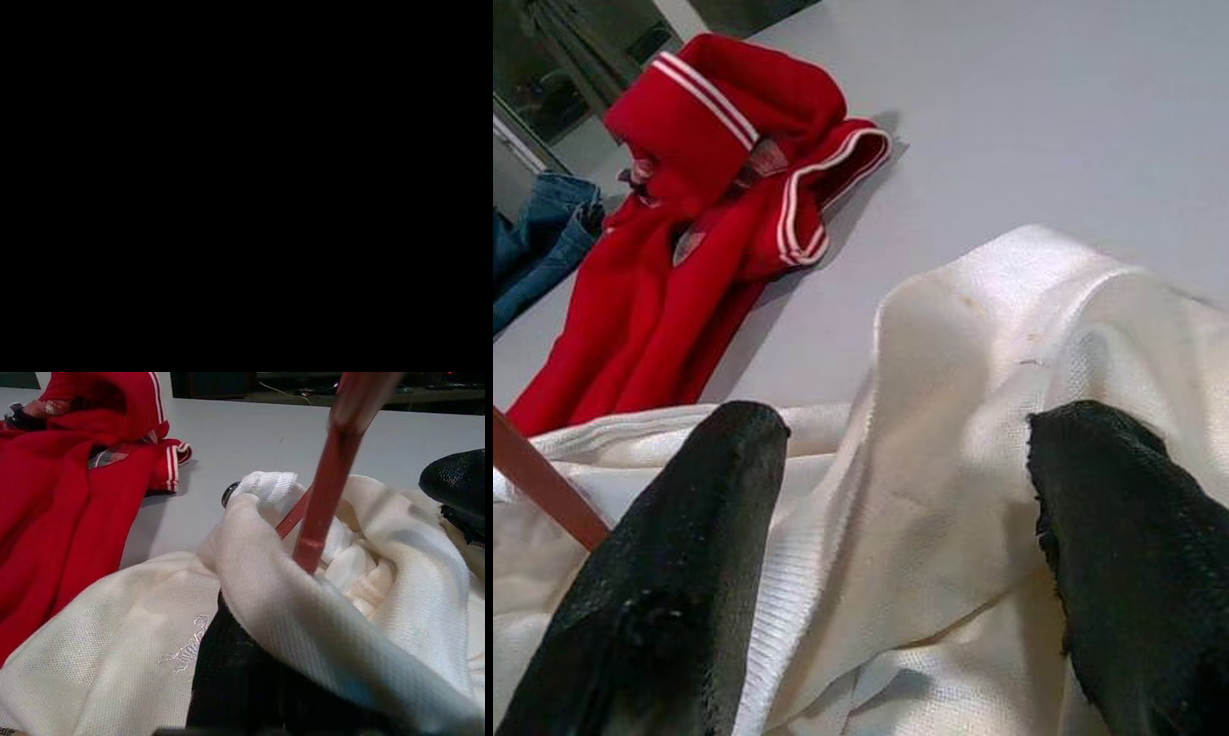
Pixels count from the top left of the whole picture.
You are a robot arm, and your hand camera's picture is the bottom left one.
- Depth-wise, how much farther is the point at (x=147, y=416) than the point at (x=240, y=642) in mm? Leave out the unit.
= 211
- What distance separates the point at (x=40, y=611) from the camera in mm? Leave out the unit.
= 164
- Tell which is farther away: the point at (x=50, y=395) or the point at (x=335, y=491).
= point at (x=50, y=395)
- Would you say the point at (x=110, y=479) lies more than 300 millimeters from where the camera is?
= No.
